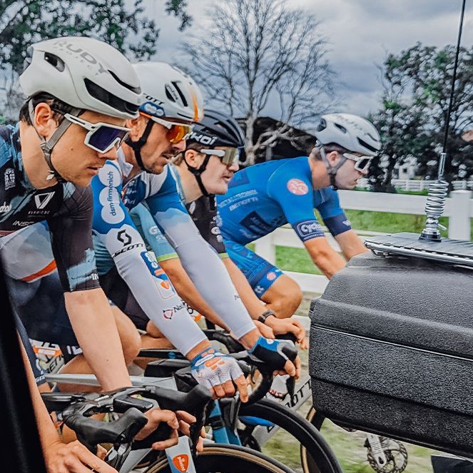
How far is the white cycling helmet at x=83, y=75 from me, looking through this camera?
=> approx. 7.9 ft
